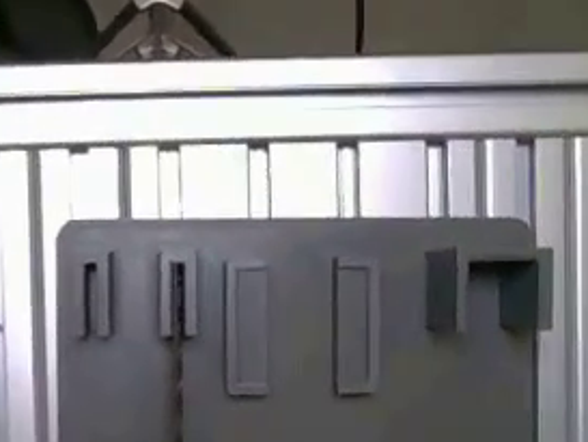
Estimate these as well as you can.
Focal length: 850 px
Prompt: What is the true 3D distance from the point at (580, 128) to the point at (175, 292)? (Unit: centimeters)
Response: That's roughly 19.5 centimeters.

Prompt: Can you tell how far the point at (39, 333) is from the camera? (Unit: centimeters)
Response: Maybe 36.0 centimeters.

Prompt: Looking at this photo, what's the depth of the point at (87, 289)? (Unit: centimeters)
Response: About 34.2 centimeters.

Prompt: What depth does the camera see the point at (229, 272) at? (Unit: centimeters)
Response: About 35.9 centimeters from the camera.

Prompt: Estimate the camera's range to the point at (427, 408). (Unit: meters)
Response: Close to 0.379 meters.

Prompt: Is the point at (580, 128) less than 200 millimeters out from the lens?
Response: no

